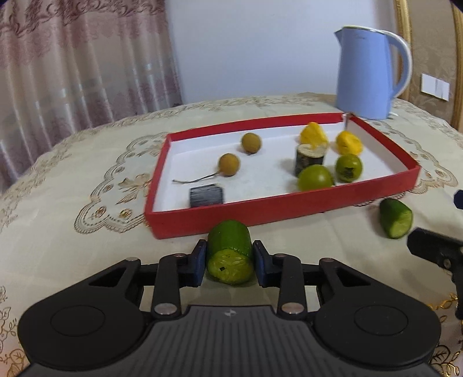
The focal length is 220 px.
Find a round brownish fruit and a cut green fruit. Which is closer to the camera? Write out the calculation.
Round brownish fruit: pixel (251, 141), depth ≈ 28.6 cm
Cut green fruit: pixel (396, 216), depth ≈ 14.8 cm
Compare the depths: 14.8 < 28.6
Closer to the camera: cut green fruit
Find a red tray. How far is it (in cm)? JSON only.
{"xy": [187, 221], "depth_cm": 17.9}
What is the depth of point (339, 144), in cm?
27.5
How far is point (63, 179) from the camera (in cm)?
32.5
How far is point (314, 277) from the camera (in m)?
0.088
